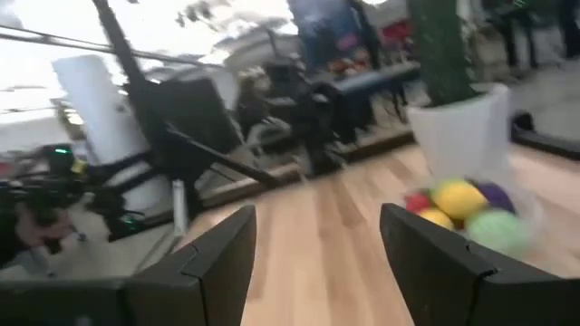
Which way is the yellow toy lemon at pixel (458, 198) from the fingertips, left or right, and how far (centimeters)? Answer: Right: 18.2 centimetres.
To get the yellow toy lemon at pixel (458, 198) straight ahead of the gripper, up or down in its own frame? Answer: Down.
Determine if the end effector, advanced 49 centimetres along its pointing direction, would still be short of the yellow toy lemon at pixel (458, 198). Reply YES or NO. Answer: NO.
